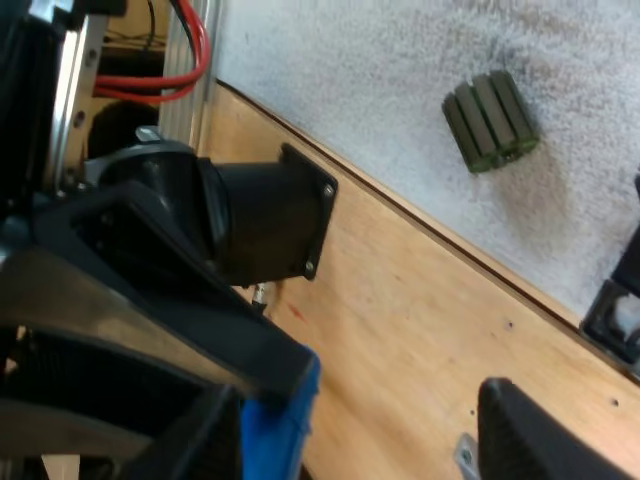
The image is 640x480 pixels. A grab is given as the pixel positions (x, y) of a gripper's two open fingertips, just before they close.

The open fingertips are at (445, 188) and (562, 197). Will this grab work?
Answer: No

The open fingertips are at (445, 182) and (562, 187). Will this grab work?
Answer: No

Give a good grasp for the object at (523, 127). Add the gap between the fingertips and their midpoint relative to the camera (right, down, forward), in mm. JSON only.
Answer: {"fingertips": [[443, 142], [557, 61]], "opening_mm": 84, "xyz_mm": [93, -80, 340]}

